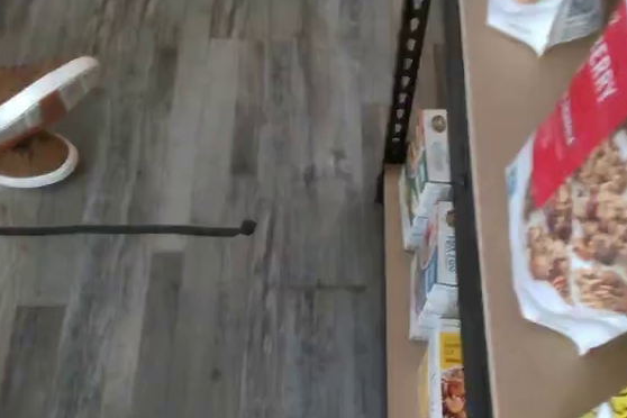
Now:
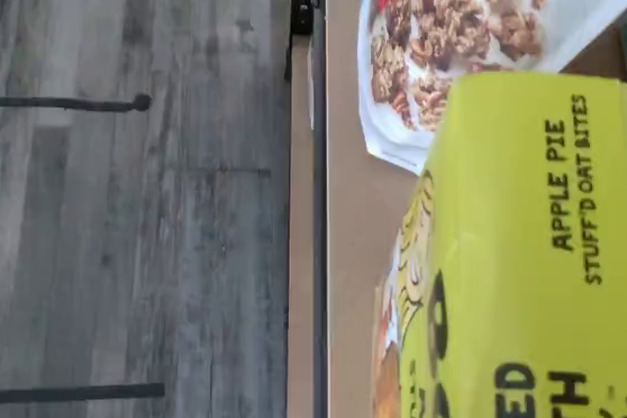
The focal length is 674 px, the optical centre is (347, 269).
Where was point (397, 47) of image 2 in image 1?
[558, 240]
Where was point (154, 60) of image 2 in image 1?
[258, 188]
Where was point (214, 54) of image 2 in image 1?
[311, 181]
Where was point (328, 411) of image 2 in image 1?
out of view
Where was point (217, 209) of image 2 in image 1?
[316, 324]
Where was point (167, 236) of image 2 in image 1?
[271, 351]
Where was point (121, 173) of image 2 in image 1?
[229, 292]
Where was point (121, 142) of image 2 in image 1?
[229, 263]
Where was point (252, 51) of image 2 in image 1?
[345, 177]
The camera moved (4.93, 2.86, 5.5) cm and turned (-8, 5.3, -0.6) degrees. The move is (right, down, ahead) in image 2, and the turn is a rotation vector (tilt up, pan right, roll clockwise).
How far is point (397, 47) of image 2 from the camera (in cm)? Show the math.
In image 1: (558, 240)
Lens distortion: small
With the camera's turn undone = (558, 240) rotated by (8, -5.3, 0.6) degrees = (495, 148)
Disparity in y = 148 − 47 = 101 px
Pixels from centre = 148 − 269 = -121 px
Depth = (focal length × move down − pixels from centre × move ahead) ÷ disparity = (674 × 2.86 − (-121) × 5.5) ÷ 101 = (1927.64 − (-665.5)) ÷ 101 = 2593.14 ÷ 101 = 25.7 cm
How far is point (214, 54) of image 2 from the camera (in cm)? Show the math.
In image 1: (311, 181)
Lens distortion: small
With the camera's turn undone = (311, 181) rotated by (8, -5.3, 0.6) degrees = (247, 81)
Disparity in x = 247 − 214 = 33 px
Pixels from centre = 247 − 347 = -100 px
Depth = (focal length × move right − pixels from centre × move ahead) ÷ disparity = (674 × 4.93 − (-100) × 5.5) ÷ 33 = (3322.82 − (-550)) ÷ 33 = 3872.82 ÷ 33 = 117.4 cm
